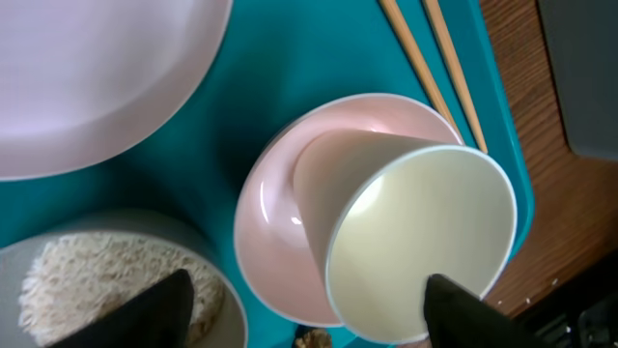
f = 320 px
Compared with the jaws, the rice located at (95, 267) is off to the left.
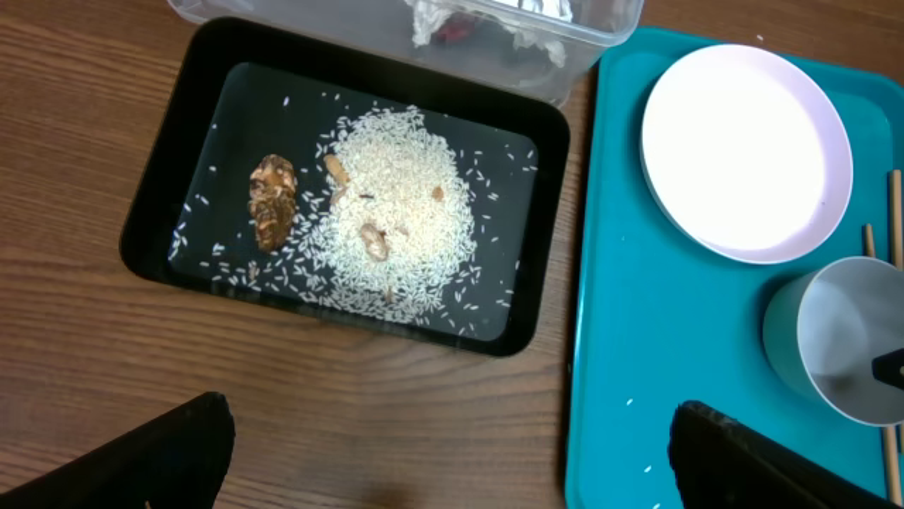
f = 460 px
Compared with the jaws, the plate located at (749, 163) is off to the right.
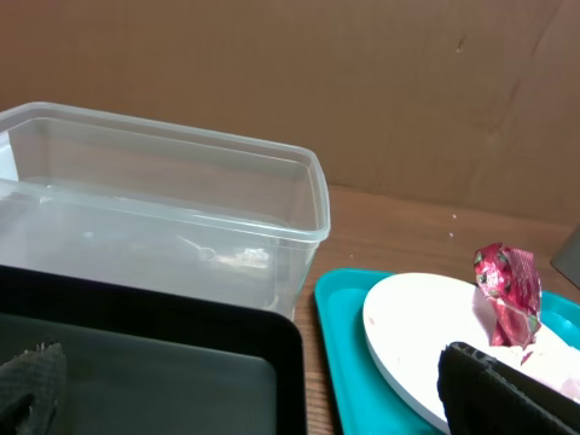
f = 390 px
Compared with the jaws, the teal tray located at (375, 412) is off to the right.
